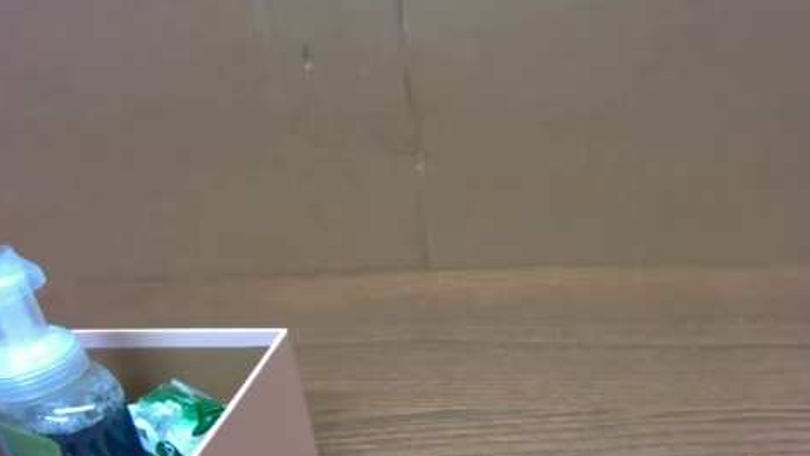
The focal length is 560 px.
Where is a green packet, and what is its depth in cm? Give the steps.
Location: (177, 413)
Endpoints: (140, 436), (216, 402)
Apparent span = sqrt((216 - 140)^2 + (436 - 402)^2) = 83 px
Actual span ≈ 4.2 cm
Distance = focal length * actual span / apparent span = 560 * 4.2 / 83 = 28.3 cm
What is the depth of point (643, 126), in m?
0.543
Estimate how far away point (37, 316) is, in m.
0.270
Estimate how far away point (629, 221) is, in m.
0.588
